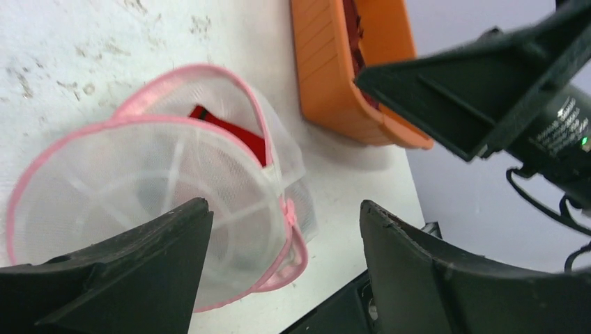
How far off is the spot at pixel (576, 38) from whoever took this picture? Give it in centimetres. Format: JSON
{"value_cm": 14.0}
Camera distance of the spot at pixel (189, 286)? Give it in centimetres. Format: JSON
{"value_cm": 12.0}
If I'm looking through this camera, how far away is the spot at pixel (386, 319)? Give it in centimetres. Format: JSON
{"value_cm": 10.7}
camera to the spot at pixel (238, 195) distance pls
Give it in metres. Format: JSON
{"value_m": 0.191}
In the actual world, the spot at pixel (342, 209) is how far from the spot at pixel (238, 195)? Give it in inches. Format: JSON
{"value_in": 11.7}
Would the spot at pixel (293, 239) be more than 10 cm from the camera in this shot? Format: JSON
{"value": true}
